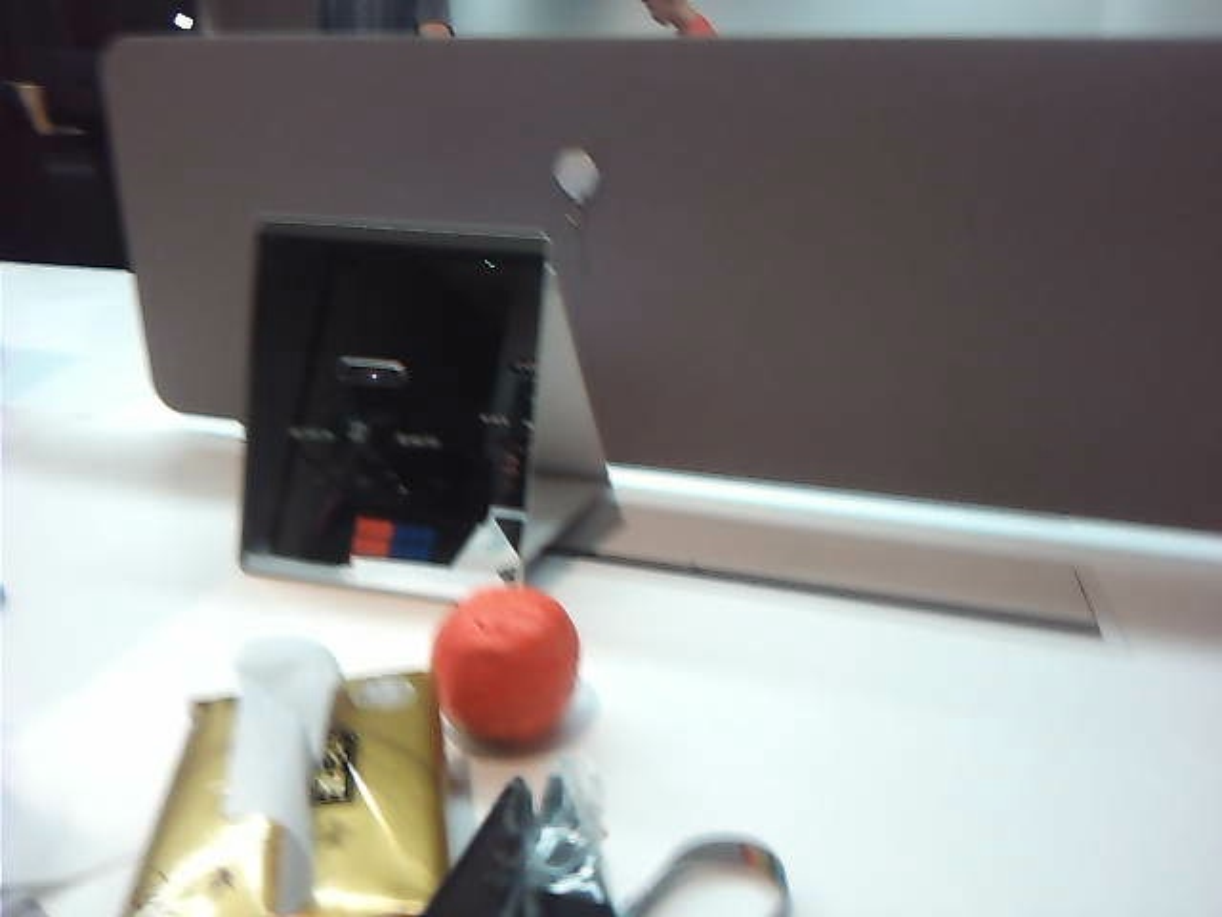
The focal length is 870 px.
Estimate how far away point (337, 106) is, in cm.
66.0
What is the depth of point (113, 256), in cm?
213.5
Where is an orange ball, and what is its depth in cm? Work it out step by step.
Location: (506, 648)
Opposite edges: (505, 587), (505, 742)
Size in pixels = 742 - 587 = 155 px
Real size ≈ 7.0 cm
Distance from the camera = focal length · real size / size in pixels = 870 · 7.0 / 155 = 39.3 cm
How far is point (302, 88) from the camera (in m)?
0.662
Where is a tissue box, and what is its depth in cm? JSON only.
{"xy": [379, 820], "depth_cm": 29.0}
